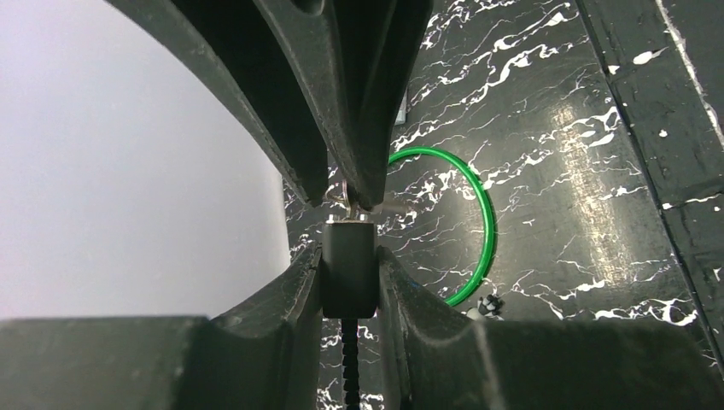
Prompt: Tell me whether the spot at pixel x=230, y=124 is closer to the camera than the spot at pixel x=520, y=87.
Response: No

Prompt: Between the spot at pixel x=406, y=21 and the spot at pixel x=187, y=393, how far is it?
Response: 0.109m

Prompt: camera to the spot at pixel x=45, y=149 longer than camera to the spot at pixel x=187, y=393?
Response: Yes

